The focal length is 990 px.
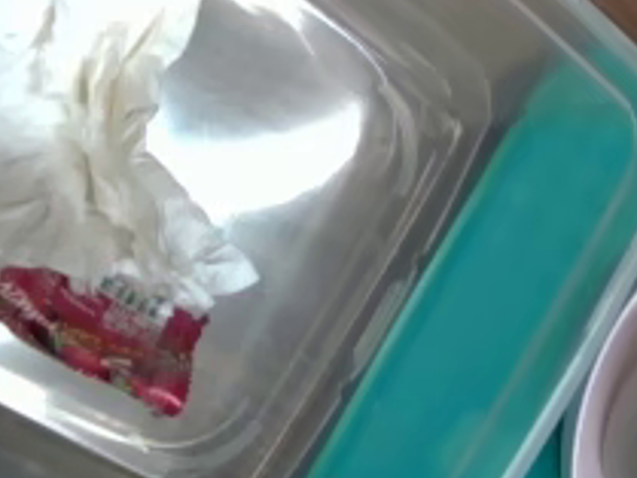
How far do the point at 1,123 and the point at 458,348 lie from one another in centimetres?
16.4

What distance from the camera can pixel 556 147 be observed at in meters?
0.33

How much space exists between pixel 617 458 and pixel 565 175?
0.12m

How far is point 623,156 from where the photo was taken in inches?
10.83

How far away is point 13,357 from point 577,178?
0.18 meters

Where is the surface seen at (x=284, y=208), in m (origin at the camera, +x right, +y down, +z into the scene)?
(-0.011, -0.010, 0.331)

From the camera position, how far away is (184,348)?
293 mm

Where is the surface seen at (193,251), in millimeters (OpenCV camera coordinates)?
(-36, 4, 286)

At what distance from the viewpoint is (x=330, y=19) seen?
1.064 ft

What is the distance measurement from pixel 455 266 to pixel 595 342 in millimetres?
89

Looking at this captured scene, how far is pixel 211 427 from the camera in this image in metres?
0.33

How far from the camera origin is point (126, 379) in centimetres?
28.2

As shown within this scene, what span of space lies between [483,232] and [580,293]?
0.253 feet

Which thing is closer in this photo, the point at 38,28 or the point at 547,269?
the point at 38,28

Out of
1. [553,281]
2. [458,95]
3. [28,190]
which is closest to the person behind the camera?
[28,190]

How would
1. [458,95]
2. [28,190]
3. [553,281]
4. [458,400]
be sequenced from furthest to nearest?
[458,95], [458,400], [553,281], [28,190]

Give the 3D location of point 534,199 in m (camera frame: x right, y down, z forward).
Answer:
(0.071, -0.013, 0.329)

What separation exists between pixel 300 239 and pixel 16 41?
4.62 inches

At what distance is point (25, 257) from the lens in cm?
26.0

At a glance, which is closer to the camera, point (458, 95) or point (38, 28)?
point (38, 28)

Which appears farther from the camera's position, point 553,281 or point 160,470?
point 160,470

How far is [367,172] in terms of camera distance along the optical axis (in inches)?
13.33

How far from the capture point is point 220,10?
31.4 centimetres
